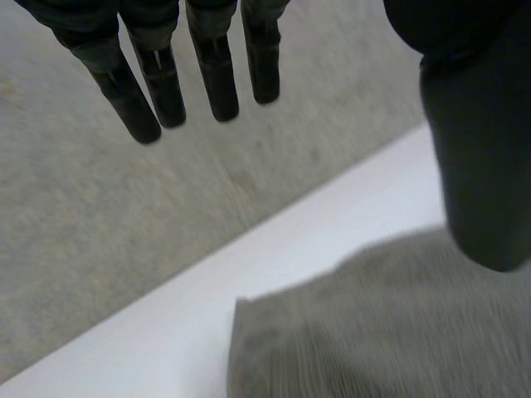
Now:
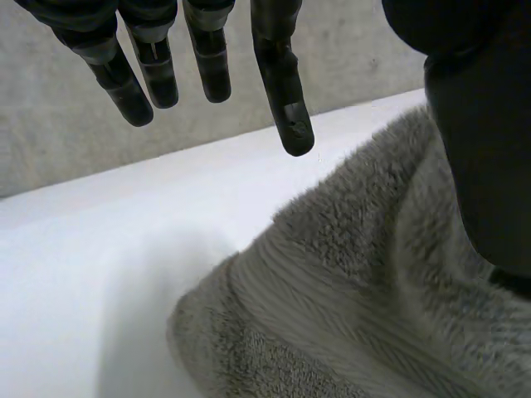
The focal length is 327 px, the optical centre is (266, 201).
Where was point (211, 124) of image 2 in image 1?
[172, 259]
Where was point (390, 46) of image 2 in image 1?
[323, 134]
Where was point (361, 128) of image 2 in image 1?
[313, 227]
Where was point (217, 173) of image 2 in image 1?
[179, 321]
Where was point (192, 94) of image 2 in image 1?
[147, 238]
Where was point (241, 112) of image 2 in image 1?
[199, 238]
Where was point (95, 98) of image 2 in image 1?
[52, 272]
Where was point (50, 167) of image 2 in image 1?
[17, 353]
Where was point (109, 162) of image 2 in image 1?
[79, 328]
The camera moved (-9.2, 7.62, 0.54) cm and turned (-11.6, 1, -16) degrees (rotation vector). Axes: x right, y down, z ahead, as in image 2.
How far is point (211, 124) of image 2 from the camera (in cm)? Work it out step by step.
Same point in image 1: (172, 259)
Lens distortion: small
With the camera's turn undone = (172, 259) rotated by (11.6, -1, 16) degrees = (163, 164)
Parallax in x = 163 - 211 = -48 px
Pixels from centre = 163 - 266 = -103 px
Depth = (focal length * move right - pixels from centre * move ahead) / parallax = (327 * (-9.2) - (-103) * 0.54) / (-48) = (-3008.4 - (-55.62)) / (-48) = -2952.78 / (-48) = 61.5 cm
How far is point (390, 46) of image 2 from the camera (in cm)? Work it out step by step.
Same point in image 1: (323, 134)
Lens distortion: small
With the camera's turn undone = (323, 134) rotated by (11.6, -1, 16) degrees = (347, 81)
Parallax in x = 347 - 390 = -43 px
Pixels from centre = 347 - 266 = 81 px
Depth = (focal length * move right - pixels from centre * move ahead) / parallax = (327 * (-9.2) - 81 * 0.54) / (-43) = (-3008.4 - 43.74) / (-43) = -3052.14 / (-43) = 71.0 cm
